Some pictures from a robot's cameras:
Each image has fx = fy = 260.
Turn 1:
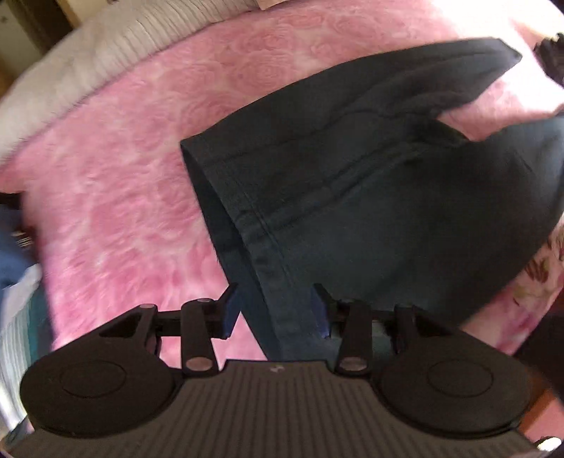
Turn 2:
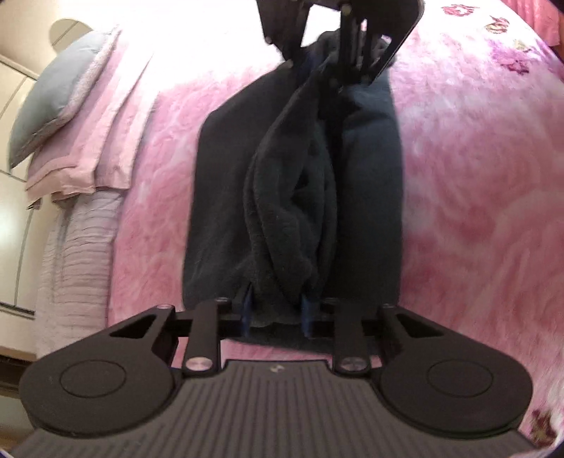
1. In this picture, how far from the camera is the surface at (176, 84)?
66.4 centimeters.
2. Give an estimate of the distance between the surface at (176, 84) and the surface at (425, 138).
74.7 centimeters.
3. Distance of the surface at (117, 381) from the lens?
4.8 centimeters.
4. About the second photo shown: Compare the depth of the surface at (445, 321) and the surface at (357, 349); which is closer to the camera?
The surface at (357, 349).
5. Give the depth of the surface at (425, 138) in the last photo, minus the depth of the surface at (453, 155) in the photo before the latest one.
-6.1 centimeters.
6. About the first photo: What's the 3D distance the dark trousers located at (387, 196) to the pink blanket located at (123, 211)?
33.7 centimeters.
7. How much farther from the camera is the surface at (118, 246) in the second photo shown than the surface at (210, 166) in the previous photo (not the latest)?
22.1 centimeters.
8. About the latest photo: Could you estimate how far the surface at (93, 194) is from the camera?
50.5 centimeters.
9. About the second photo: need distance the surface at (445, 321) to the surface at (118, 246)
62.0 centimeters.
